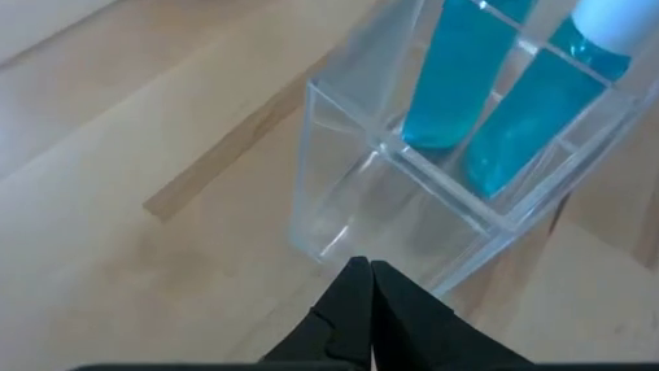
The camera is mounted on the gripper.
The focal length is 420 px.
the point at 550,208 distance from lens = 18.1 centimetres
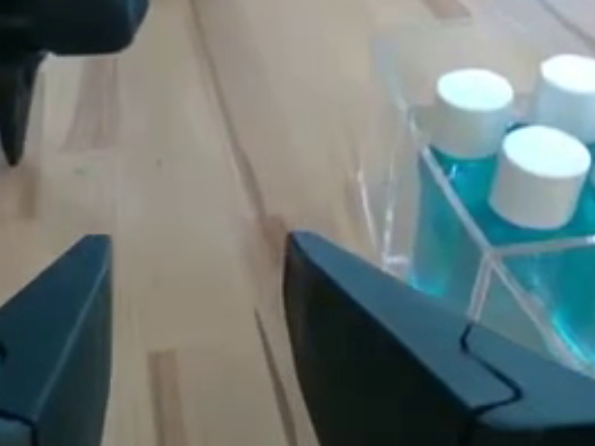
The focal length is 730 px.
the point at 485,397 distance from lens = 6.8 centimetres
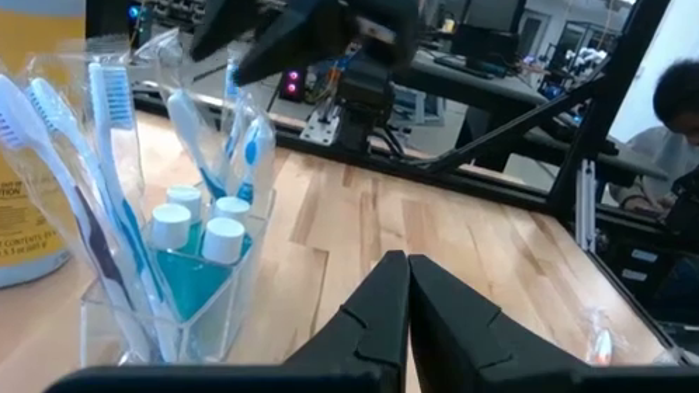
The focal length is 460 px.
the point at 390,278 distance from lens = 8.9 centimetres
